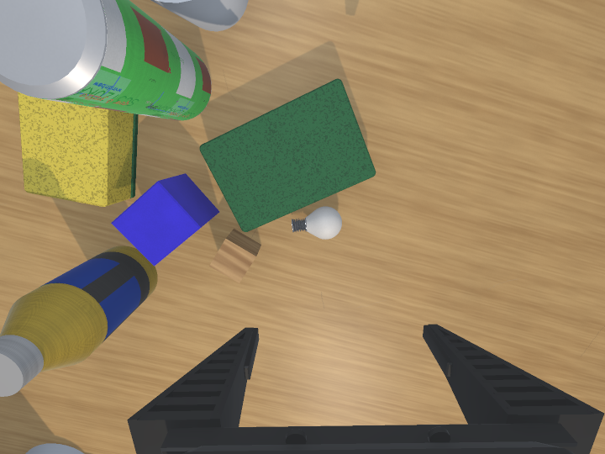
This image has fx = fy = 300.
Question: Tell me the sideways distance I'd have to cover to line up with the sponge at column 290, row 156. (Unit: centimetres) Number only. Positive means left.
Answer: 2.6

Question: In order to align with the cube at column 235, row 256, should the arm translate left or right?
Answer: left

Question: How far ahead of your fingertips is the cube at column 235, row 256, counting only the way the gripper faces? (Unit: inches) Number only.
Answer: 4.5

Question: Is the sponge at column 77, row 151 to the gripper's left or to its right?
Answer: left

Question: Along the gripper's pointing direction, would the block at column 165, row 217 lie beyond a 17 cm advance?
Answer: no

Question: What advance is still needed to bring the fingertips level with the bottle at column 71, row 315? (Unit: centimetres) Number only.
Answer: 5.2

